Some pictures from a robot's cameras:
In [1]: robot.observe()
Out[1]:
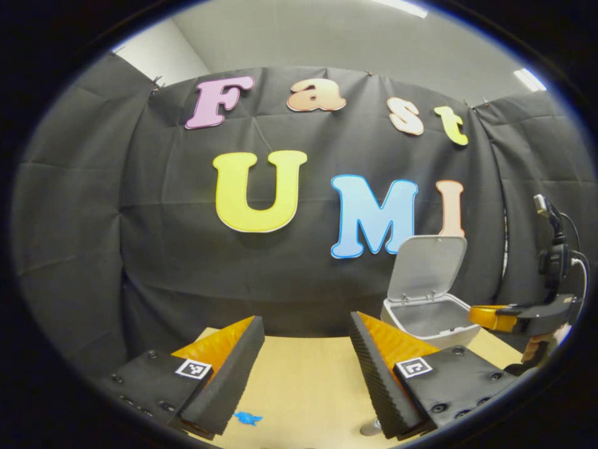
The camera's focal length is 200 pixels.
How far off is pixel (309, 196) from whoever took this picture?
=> 69.1 cm
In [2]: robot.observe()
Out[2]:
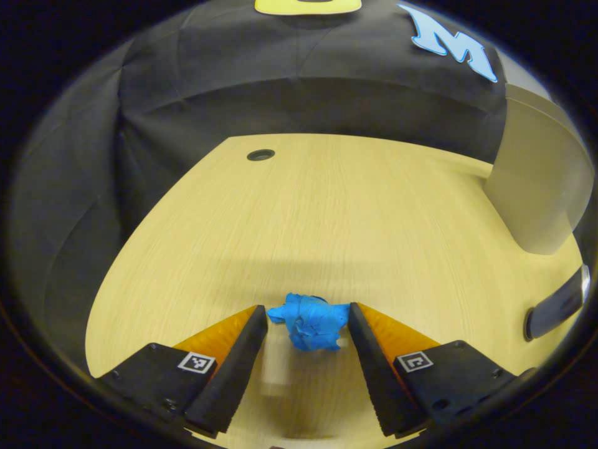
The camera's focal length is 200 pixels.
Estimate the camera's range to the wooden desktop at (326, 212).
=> 22.7 cm
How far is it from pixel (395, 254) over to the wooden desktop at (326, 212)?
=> 9.4 cm
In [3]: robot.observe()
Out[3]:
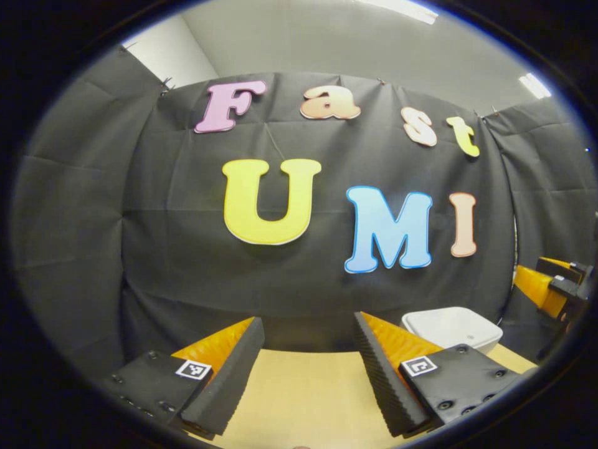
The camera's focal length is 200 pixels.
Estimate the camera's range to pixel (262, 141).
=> 63.8 cm
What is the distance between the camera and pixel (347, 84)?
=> 63.8 cm
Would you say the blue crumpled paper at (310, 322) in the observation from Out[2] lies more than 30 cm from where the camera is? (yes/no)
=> no
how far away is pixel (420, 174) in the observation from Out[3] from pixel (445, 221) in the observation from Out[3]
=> 22.3 cm
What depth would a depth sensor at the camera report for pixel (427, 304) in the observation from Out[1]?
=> 48.5 cm
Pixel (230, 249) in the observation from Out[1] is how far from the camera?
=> 68.8 cm
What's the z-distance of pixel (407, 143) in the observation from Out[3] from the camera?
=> 62.5 cm
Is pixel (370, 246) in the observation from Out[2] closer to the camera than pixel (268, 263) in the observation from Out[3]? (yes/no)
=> yes
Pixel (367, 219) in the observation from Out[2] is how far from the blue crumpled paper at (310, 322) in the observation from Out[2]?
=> 14.6 cm
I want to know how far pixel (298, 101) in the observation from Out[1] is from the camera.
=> 69.4 cm
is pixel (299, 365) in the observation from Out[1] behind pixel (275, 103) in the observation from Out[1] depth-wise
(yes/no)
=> no
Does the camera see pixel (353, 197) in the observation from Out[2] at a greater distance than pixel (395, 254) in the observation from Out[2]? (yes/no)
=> yes
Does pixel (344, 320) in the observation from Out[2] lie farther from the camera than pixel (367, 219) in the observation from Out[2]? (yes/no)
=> no
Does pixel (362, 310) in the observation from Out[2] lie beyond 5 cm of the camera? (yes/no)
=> yes
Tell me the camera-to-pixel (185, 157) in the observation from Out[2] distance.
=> 57.8 cm
